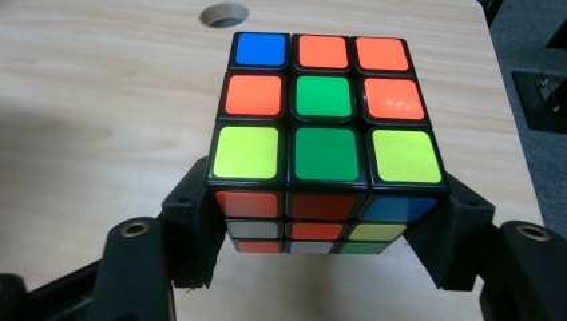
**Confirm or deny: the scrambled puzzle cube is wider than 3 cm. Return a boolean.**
true

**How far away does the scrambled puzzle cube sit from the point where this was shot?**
6.5 cm

